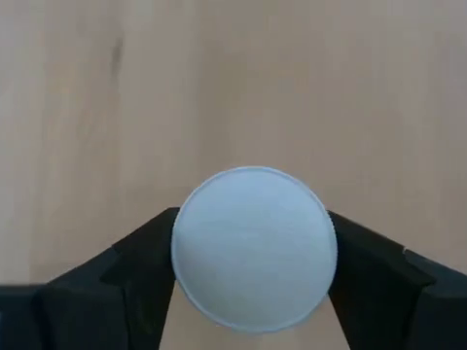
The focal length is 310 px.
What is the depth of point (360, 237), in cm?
8.3
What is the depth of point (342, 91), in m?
0.189
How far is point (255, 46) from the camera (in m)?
0.194
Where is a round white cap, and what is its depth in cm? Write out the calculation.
Position in the image: (187, 247)
Edge pixels: (171, 249), (337, 249)
Size in the image = 337 - 171 = 166 px
Physical size ≈ 4.5 cm
Distance = focal length × physical size / size in the image = 310 × 4.5 / 166 = 8.4 cm
